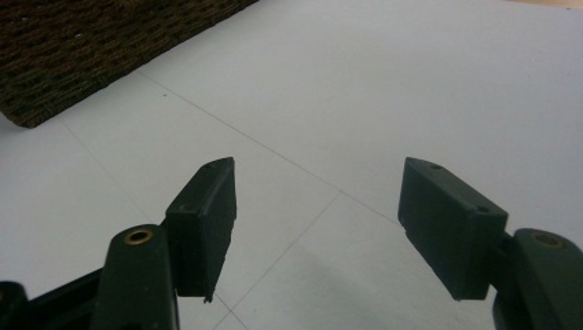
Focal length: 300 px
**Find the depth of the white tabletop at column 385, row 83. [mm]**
252 mm

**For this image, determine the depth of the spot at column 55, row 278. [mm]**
178 mm

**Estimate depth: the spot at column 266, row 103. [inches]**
10.2 in

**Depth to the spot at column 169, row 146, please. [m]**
0.241 m

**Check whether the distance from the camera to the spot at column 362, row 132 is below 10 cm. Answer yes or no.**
no

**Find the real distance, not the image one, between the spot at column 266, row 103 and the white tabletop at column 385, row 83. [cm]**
10.3 cm

